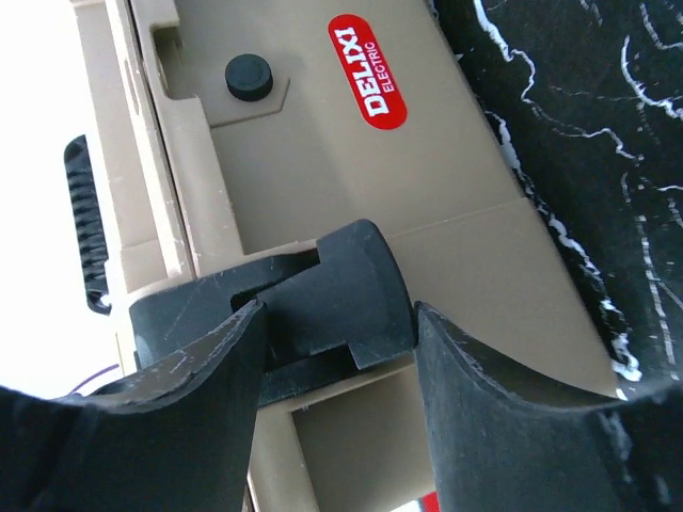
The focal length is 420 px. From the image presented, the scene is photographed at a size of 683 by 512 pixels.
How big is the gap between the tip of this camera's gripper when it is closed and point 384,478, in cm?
6.6

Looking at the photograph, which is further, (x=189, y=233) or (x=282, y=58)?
(x=282, y=58)

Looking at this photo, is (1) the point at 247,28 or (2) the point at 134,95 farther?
(1) the point at 247,28

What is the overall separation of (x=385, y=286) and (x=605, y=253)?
0.389ft

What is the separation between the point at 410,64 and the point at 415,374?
170mm

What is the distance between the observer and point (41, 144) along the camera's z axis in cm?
54.9

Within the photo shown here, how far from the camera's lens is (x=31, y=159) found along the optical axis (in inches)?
22.16

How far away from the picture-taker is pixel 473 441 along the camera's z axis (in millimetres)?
81

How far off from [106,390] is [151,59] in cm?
16.1

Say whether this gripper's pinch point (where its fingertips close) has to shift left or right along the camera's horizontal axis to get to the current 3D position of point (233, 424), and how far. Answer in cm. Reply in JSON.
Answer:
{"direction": "left", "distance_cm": 2.6}

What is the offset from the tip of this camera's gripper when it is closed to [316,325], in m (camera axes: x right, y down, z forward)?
(-0.008, 0.003, -0.007)

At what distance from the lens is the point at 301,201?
0.20 metres

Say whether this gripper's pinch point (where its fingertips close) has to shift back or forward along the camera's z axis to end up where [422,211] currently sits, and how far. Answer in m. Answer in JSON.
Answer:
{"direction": "forward", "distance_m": 0.058}

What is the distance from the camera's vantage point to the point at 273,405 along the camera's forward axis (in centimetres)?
14.4

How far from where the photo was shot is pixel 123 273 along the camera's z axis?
7.08 inches

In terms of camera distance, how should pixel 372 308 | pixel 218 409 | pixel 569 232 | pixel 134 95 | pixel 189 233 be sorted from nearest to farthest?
pixel 218 409 < pixel 372 308 < pixel 189 233 < pixel 134 95 < pixel 569 232

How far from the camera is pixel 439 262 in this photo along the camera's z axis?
0.20m

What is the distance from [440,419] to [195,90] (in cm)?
18.8

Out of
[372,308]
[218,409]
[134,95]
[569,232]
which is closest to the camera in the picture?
[218,409]

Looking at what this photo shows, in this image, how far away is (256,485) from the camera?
0.14 meters

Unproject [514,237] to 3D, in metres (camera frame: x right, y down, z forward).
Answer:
(0.085, -0.012, 0.209)

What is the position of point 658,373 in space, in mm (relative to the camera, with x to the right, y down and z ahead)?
(137, 49, 180)

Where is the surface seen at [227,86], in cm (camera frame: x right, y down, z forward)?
(-6.0, -8.8, 21.0)

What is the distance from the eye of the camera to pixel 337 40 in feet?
0.76

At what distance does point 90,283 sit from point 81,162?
0.09 meters

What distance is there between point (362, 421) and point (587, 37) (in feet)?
0.58
